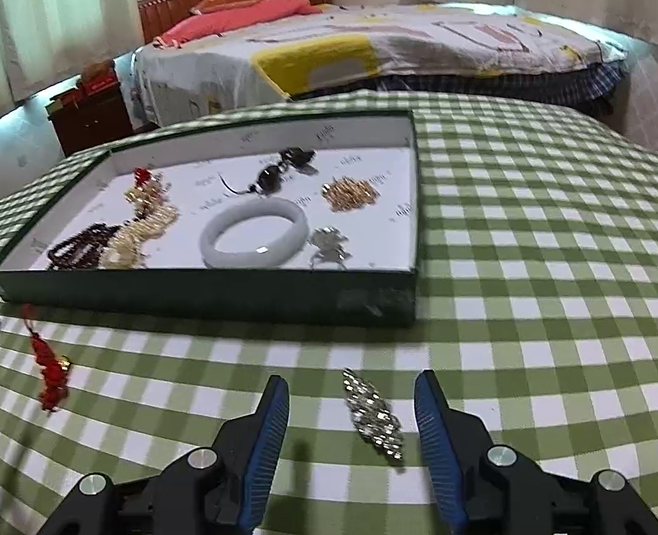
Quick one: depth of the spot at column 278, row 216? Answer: It's about 10.1 in away.
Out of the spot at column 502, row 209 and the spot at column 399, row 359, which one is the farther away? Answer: That would be the spot at column 502, row 209.
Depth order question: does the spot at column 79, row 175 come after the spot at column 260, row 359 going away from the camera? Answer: Yep
